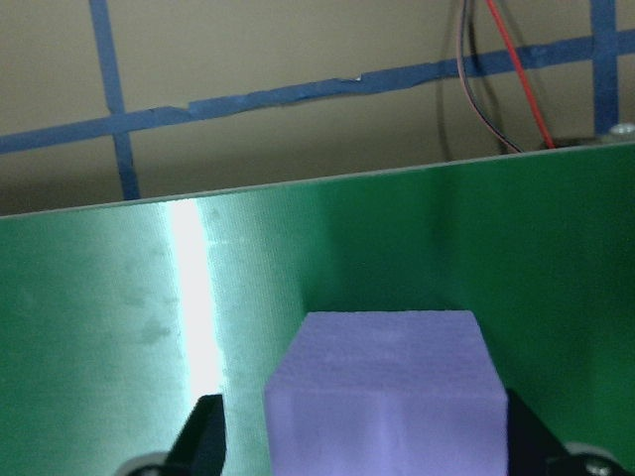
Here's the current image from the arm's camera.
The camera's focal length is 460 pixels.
**Along the viewing direction, how far away is the purple block located at [385, 393]?
Options: 24.1 cm | 11.6 cm | 16.7 cm**
11.6 cm

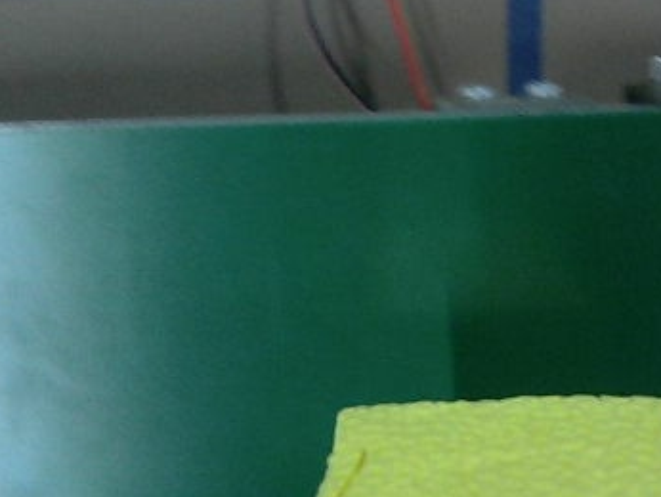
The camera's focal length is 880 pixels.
**Along the viewing direction, how far away is the spot at pixel [300, 140]?
Options: 29.9 cm | 18.6 cm**
18.6 cm

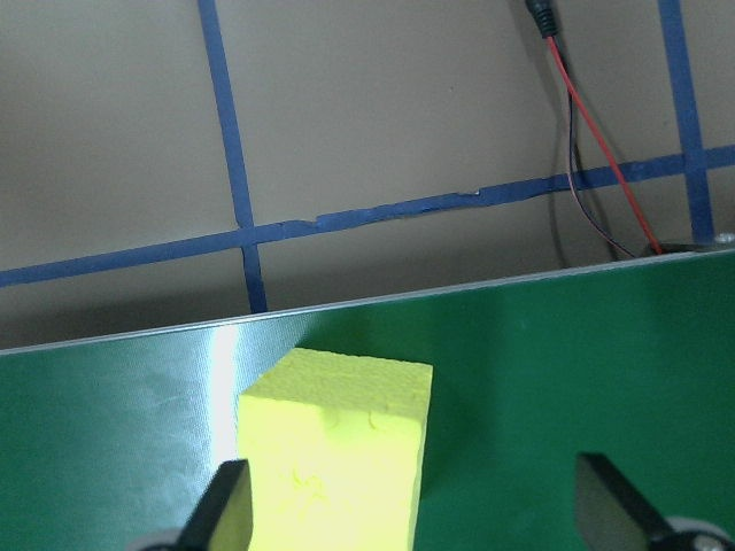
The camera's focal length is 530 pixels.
**Along the viewing direction, how far away is the green belt located at [574, 380]?
Options: 13.7 cm | 21.3 cm**
21.3 cm

